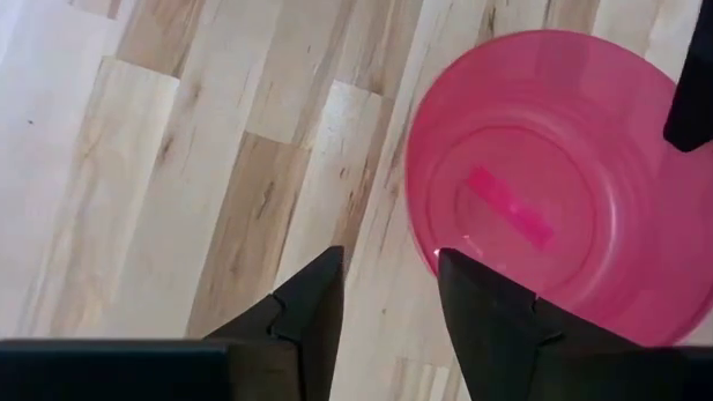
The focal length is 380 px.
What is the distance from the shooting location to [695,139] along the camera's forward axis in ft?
0.434

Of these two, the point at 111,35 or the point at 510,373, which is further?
the point at 111,35

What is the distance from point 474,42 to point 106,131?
0.249 metres

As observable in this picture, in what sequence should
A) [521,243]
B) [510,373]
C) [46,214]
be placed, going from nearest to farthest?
[510,373] < [521,243] < [46,214]

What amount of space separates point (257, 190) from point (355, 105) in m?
0.085

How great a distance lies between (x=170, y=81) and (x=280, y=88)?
0.066m

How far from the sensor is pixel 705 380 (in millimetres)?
35

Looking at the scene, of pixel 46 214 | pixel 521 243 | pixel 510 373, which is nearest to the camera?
pixel 510 373

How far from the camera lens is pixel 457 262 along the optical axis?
0.092 metres

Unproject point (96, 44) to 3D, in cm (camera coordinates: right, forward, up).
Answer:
(-15.5, 22.4, 9.3)

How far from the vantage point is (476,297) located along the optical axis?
7.8cm

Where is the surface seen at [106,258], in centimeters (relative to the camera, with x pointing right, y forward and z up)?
(-14.9, 22.3, -3.5)

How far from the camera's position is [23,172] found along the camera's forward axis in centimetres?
21.6

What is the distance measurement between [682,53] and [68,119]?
0.450m

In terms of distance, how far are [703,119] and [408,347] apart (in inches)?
7.88

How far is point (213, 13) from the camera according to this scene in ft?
0.776

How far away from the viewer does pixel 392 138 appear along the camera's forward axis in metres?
0.256

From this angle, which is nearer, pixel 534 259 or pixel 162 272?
pixel 534 259

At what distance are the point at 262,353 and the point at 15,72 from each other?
10.63 inches

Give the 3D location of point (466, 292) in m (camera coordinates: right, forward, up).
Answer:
(0.025, 0.084, -0.021)

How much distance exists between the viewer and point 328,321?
7.8cm

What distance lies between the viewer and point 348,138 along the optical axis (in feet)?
0.821
